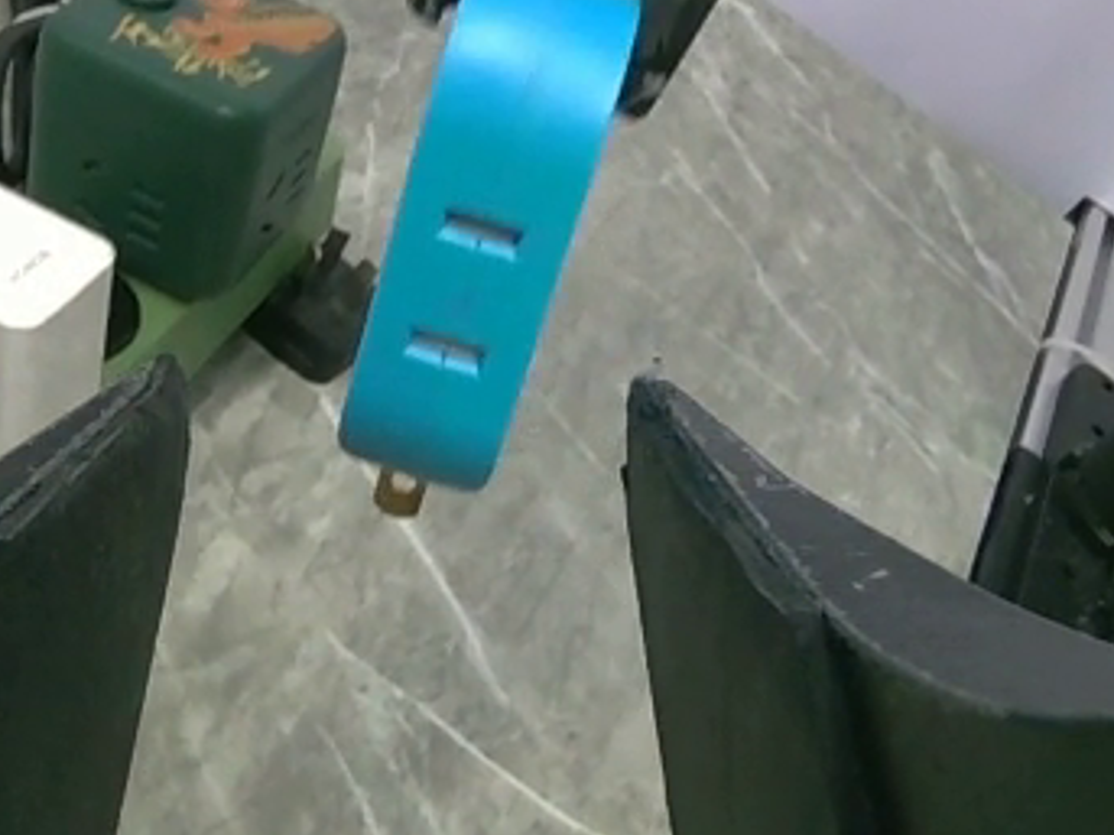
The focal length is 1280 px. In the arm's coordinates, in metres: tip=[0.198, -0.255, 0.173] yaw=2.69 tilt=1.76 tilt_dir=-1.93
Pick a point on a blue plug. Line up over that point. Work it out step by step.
Blue plug: pixel (492, 225)
Spot straight below the gripper: (403, 399)
Gap right in the picture ≈ -0.005 m, after correcting for the viewing angle (in raw pixels, the point is right of the landing spot)
Gap up in the picture ≈ -0.012 m, after correcting for the viewing angle (in raw pixels, the point is above the landing spot)
Picture right, in the arm's axes = (cos(yaw), sin(yaw)) = (cos(2.69), sin(2.69)) = (-0.900, 0.436)
Picture up, in the arm's axes = (-sin(yaw), cos(yaw)) = (-0.436, -0.900)
Move = gap right × picture right + gap up × picture up = -0.005 × (-0.900, 0.436) + (-0.012) × (-0.436, -0.900) = (0.010, 0.009) m
Target = tip + move = (0.198, -0.255) + (0.010, 0.009) = (0.208, -0.246) m
Length of the move = √(0.010² + 0.009²) = 0.013 m
Lined up before moving (within 0.02 m)? 0.013 < 0.02, so yes
